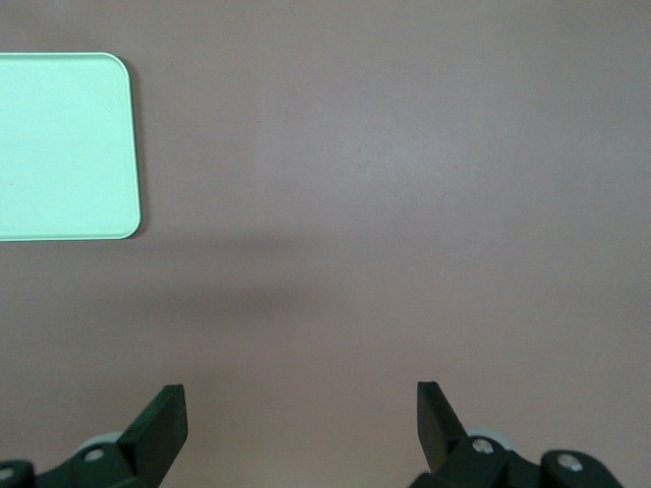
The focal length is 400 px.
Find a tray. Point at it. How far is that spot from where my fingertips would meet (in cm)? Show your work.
Where the fingertips would meet: pixel (302, 388), depth: about 16.4 cm
Tray: pixel (68, 172), depth: about 58.2 cm
Ahead = object depth - fingertip depth = 58.2 - 16.4 = 41.8 cm
Right of the fingertips: about -37.6 cm
Down from the fingertips: about -16.9 cm
Straight-line distance = sqrt(ahead^2 + right^2 + down^2) = sqrt(41.8^2 + (-37.6)^2 + (-16.9)^2) = 58.7 cm
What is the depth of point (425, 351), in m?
0.63
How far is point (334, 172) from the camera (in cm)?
58.9
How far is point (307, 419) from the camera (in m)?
0.65
